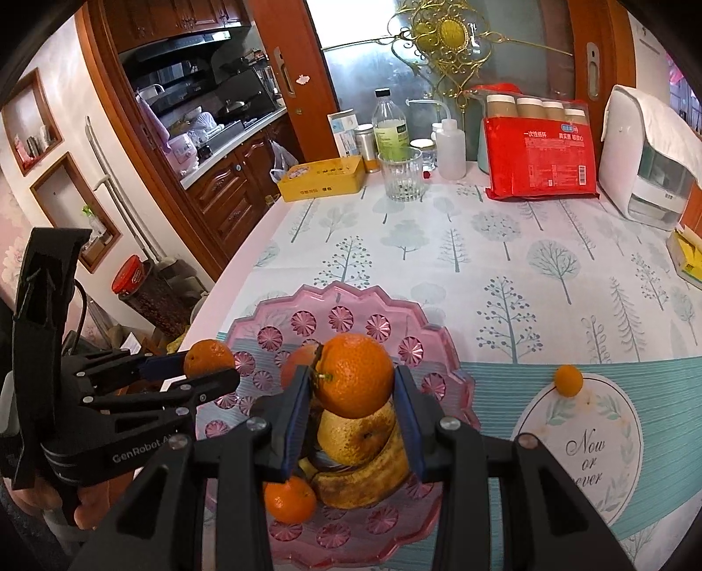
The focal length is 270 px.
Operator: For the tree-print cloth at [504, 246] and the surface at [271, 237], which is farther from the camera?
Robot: surface at [271, 237]
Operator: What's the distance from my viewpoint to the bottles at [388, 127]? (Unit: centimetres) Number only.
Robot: 46.5
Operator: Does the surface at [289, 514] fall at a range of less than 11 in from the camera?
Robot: Yep
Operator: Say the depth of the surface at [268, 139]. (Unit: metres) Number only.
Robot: 1.523
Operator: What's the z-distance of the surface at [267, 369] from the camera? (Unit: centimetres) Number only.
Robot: 28.8
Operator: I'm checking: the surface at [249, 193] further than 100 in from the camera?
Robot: Nope
